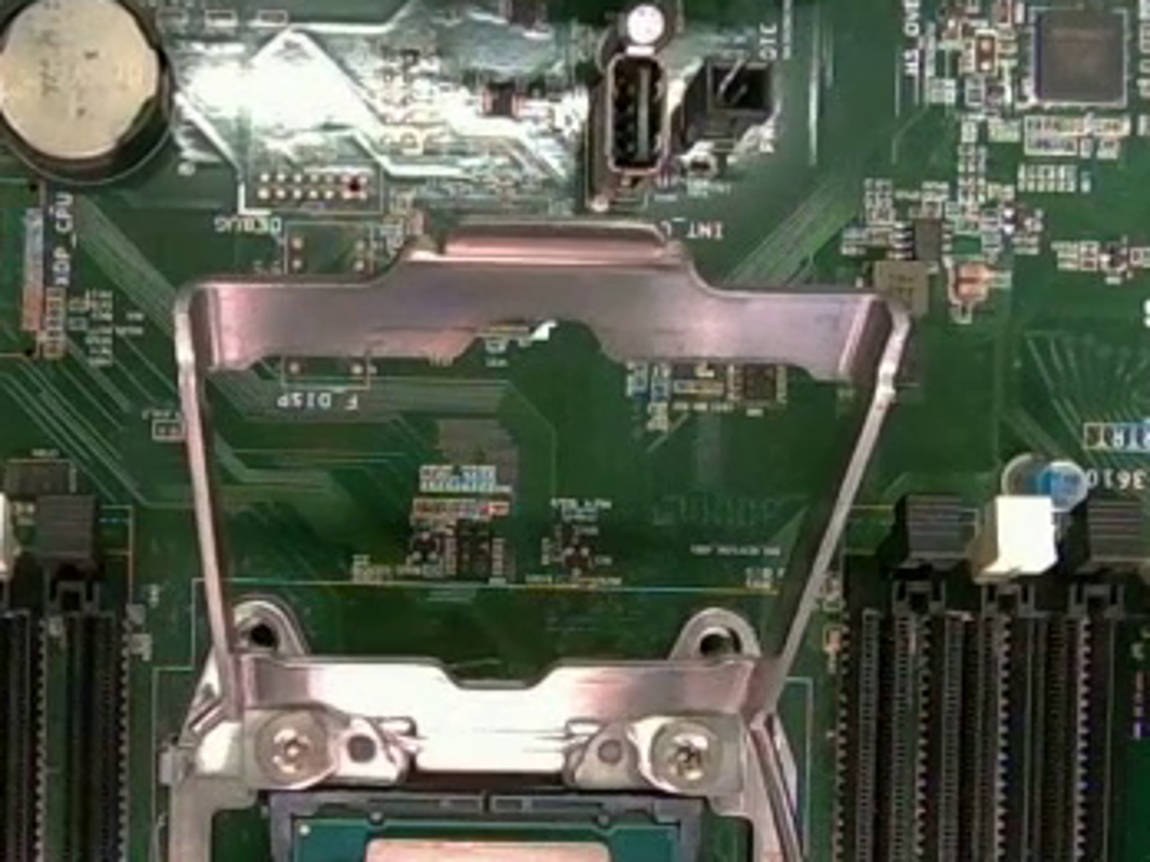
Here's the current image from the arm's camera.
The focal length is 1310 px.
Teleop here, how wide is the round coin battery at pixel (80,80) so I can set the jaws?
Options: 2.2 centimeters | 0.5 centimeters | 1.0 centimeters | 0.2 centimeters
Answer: 2.2 centimeters
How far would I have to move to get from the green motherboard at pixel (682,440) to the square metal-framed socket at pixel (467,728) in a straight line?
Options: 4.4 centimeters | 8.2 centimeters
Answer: 4.4 centimeters
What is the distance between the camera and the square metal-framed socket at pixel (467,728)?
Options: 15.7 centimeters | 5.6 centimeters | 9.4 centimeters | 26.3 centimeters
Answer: 15.7 centimeters
